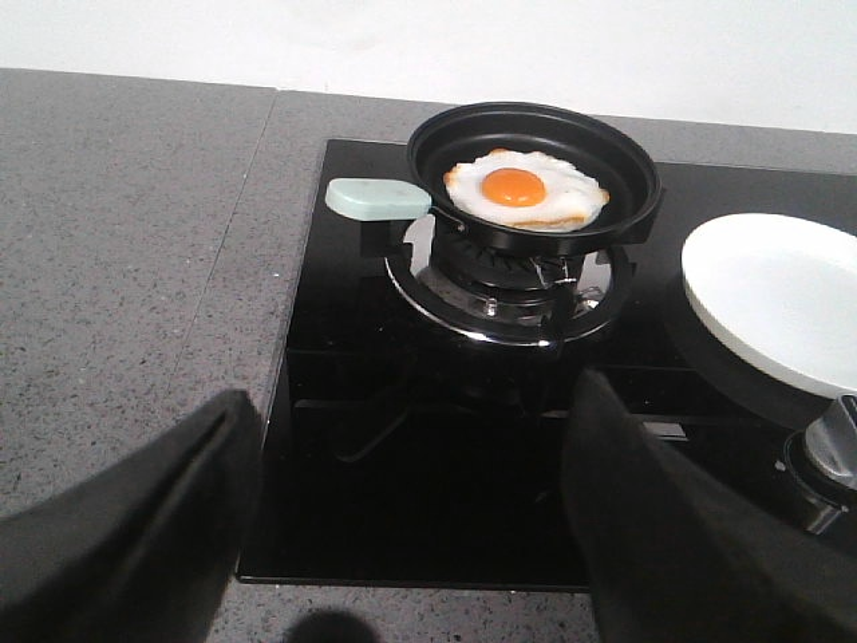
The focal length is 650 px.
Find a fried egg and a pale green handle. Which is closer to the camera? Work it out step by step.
Fried egg: pixel (533, 190), depth ~ 42.1 cm
Pale green handle: pixel (364, 200), depth ~ 32.8 cm
Compare the depths: 32.8 < 42.1
Closer: pale green handle
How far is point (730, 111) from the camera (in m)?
0.70
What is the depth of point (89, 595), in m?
0.07
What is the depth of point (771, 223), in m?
0.52
